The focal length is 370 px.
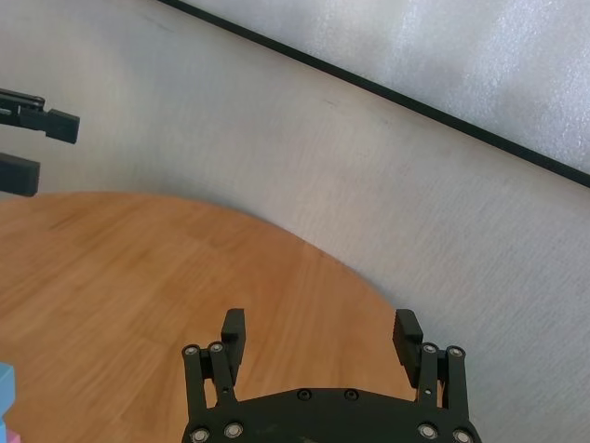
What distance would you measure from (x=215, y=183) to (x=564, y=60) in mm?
482

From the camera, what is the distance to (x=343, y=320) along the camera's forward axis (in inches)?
17.37

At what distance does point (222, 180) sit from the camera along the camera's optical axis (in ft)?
1.99

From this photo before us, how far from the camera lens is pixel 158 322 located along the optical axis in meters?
0.35

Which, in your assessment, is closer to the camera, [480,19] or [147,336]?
[147,336]

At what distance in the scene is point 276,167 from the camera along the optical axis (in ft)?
1.82

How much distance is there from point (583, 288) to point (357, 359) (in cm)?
27.8

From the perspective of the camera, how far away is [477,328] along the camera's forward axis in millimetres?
492

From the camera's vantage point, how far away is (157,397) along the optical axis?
290 mm

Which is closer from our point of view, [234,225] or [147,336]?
[147,336]

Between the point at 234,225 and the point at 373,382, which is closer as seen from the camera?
the point at 373,382

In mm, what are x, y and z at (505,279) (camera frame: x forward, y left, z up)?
(456, -265, -73)

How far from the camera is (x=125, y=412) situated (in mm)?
273

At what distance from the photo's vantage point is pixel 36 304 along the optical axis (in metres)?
0.32

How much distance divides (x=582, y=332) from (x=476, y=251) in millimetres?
153

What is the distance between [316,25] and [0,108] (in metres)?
0.34

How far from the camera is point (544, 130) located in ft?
1.22

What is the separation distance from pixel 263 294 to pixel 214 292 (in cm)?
5.9

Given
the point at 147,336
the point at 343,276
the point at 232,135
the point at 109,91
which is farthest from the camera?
the point at 109,91

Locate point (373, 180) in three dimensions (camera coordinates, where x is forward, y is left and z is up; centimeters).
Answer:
(49.3, -10.6, 5.6)

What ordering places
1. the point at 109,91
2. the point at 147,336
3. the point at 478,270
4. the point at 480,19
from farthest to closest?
the point at 109,91 > the point at 478,270 > the point at 480,19 > the point at 147,336

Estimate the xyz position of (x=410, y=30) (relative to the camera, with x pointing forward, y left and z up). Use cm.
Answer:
(40.0, -12.7, 21.0)

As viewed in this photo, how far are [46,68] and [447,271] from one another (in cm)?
80.8
